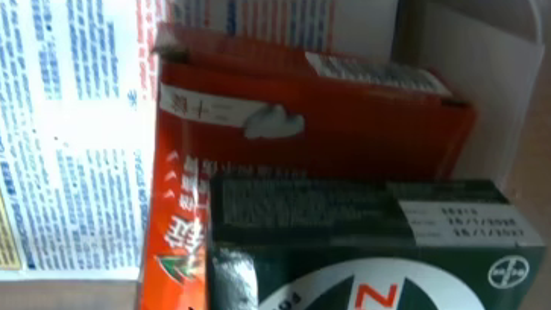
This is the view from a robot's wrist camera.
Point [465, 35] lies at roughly 17 centimetres from the camera.
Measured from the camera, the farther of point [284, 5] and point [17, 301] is point [17, 301].
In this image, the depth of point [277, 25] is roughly 15 centimetres.
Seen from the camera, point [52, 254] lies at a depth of 17 centimetres.
